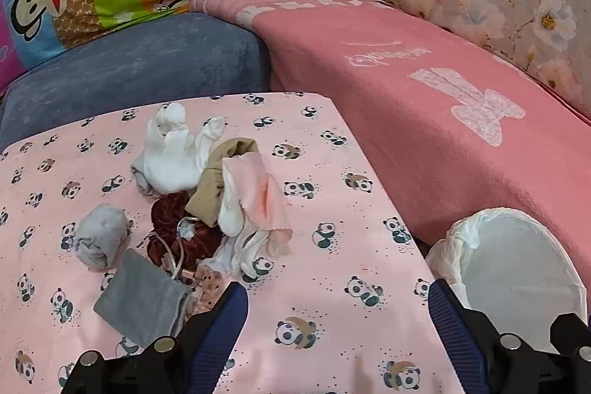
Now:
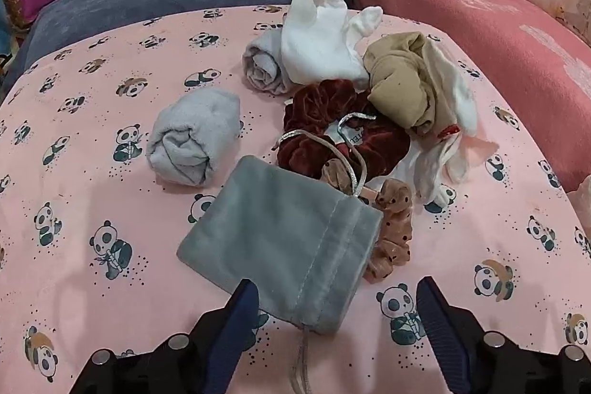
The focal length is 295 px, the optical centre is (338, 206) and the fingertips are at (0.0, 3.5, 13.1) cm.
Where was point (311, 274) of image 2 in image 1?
[152, 324]
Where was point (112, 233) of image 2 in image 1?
[62, 295]
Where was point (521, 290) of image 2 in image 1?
[324, 341]
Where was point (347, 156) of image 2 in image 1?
[175, 250]
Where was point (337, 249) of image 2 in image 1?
[161, 310]
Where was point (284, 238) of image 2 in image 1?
[140, 303]
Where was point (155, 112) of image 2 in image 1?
[84, 213]
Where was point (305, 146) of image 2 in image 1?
[155, 243]
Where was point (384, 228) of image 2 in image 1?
[201, 296]
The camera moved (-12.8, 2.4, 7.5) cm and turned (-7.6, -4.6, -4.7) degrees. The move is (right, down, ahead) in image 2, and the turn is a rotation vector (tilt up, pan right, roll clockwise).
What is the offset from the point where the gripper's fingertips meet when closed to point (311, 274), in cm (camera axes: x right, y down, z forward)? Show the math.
In image 1: (152, 324)
Lens distortion: too large to triangulate
Depth ≈ 13.5 cm
Right of the camera = (x - centre x) × depth / focal length = (311 - 338) × 13.5 / 295 = -1.2 cm
Down from the camera = (y - centre y) × depth / focal length = (274 - 206) × 13.5 / 295 = 3.1 cm
Offset = (right, down, depth) - fingertips = (-1.2, 3.1, 13.5) - (0.0, 3.5, 13.1) = (-1.2, -0.4, 0.4) cm
Between the fingers? maybe
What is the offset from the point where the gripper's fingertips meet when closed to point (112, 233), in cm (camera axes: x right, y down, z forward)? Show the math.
In image 1: (62, 295)
Lens distortion: too large to triangulate
Depth ≈ 13.9 cm
Right of the camera ≈ -13.7 cm
Down from the camera ≈ 1.6 cm
Offset = (right, down, depth) - fingertips = (-13.7, 1.6, 13.9) - (0.0, 3.5, 13.1) = (-13.7, -1.9, 0.8) cm
Between the fingers? no
